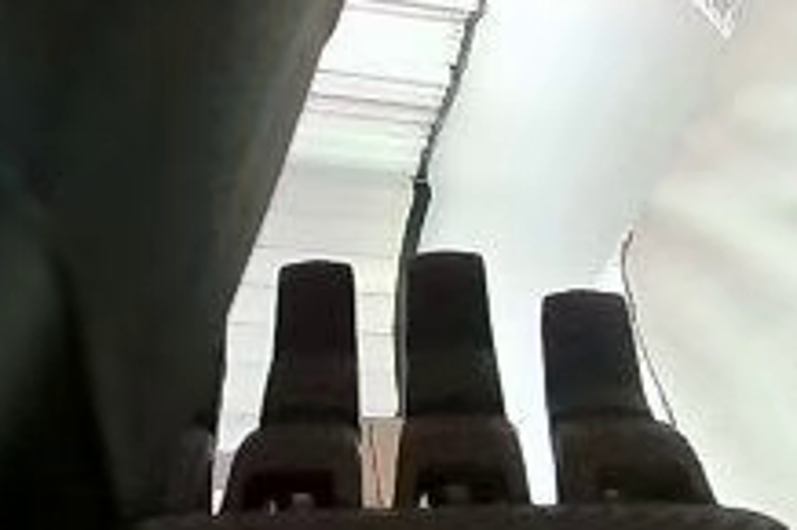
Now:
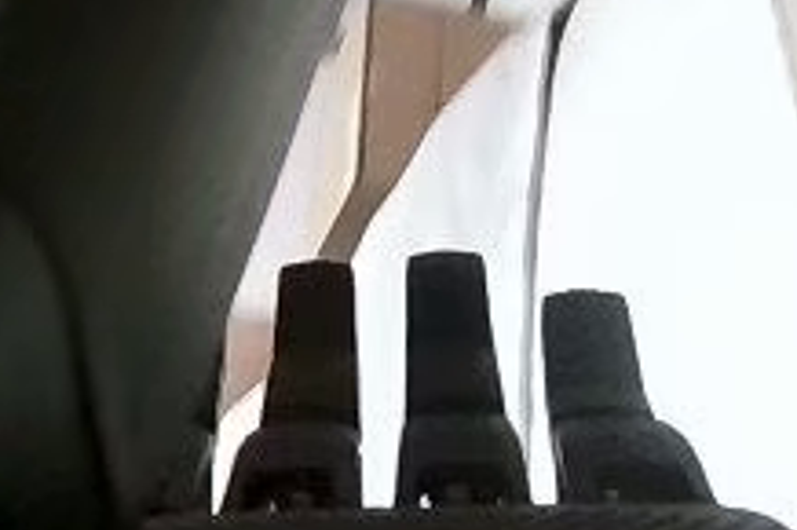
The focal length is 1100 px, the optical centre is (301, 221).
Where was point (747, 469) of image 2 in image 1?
out of view
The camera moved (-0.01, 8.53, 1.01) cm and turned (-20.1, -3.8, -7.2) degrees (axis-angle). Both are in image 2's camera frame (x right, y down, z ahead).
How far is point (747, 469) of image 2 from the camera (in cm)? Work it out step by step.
Same point in image 1: out of view, so can't triangulate
Depth by eye: about 56.2 cm
